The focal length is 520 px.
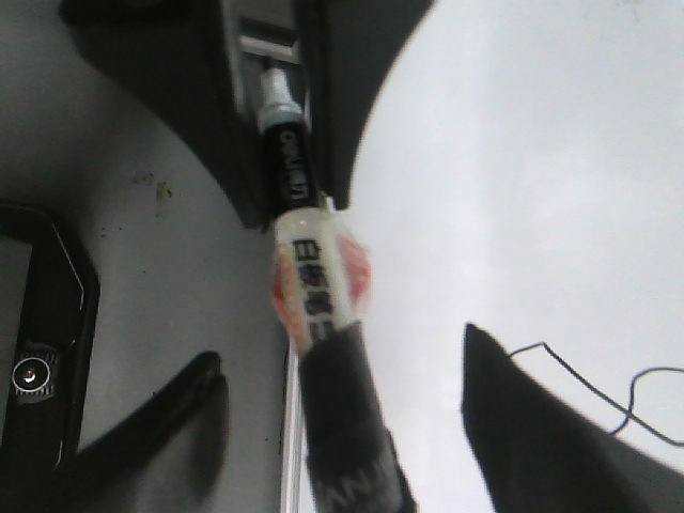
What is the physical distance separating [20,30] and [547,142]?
1.086 metres

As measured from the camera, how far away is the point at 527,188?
33.4 cm

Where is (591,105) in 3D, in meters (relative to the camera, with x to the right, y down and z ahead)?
(0.156, -0.085, 0.327)

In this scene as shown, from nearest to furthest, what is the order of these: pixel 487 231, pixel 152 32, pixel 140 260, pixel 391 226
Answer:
pixel 152 32
pixel 487 231
pixel 391 226
pixel 140 260

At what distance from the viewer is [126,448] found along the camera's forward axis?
0.077 meters

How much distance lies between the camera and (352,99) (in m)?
0.116

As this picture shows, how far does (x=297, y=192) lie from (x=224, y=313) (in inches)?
38.77

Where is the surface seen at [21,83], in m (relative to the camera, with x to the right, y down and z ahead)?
(-0.608, -0.308, 1.019)

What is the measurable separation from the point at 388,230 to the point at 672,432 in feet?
0.691

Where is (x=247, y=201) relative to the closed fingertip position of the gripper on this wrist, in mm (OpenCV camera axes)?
(-27, -43, 24)

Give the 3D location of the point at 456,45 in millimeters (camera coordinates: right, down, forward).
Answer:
(84, -141, 375)

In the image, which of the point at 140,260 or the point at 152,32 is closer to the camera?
the point at 152,32

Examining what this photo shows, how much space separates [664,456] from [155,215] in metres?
0.975

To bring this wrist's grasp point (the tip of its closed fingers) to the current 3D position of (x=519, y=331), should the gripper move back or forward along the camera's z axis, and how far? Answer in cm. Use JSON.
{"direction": "forward", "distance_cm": 20.7}

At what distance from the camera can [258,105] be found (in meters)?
0.148

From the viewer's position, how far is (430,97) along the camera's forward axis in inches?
15.19

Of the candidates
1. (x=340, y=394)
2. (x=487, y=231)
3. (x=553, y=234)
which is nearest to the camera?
(x=340, y=394)

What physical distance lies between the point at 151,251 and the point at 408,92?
0.792 meters

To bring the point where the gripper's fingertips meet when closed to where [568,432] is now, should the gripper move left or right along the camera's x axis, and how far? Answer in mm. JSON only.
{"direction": "right", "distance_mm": 31}

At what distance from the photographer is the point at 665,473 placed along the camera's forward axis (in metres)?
0.070

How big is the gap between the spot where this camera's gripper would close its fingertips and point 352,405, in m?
0.004

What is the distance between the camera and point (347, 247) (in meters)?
0.146

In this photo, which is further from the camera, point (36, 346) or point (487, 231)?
point (36, 346)

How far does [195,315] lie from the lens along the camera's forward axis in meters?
1.064

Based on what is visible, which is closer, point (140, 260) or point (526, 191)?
point (526, 191)

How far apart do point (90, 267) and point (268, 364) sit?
39.9 cm

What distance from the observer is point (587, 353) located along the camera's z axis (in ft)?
0.986
